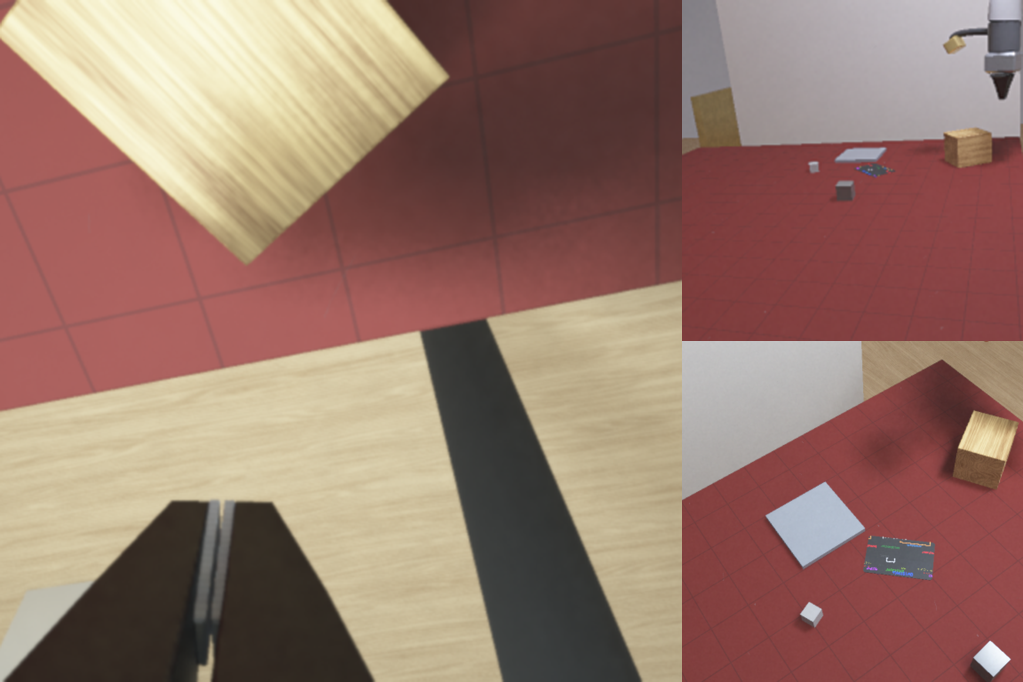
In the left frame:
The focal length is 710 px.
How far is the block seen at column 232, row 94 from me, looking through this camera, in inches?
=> 5.9 inches
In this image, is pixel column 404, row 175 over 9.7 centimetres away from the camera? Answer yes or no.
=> yes
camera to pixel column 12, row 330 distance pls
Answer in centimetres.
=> 24.7 centimetres
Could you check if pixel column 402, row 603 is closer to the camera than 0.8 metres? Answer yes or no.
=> no
